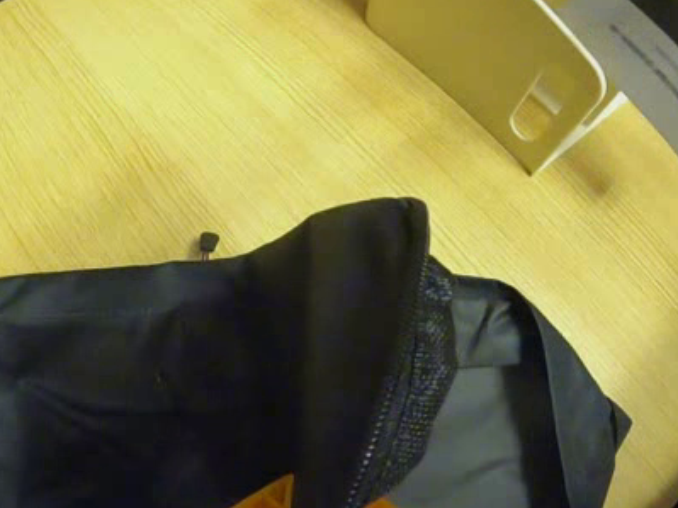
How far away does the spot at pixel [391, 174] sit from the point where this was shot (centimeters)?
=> roughly 40.8 centimeters
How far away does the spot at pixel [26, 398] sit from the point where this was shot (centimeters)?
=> roughly 26.7 centimeters
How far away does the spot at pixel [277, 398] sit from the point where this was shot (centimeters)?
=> roughly 30.2 centimeters
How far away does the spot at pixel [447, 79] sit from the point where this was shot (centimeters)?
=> roughly 42.2 centimeters
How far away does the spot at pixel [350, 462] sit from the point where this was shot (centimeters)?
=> roughly 12.0 centimeters
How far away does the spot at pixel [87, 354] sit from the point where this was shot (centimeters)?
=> roughly 28.5 centimeters
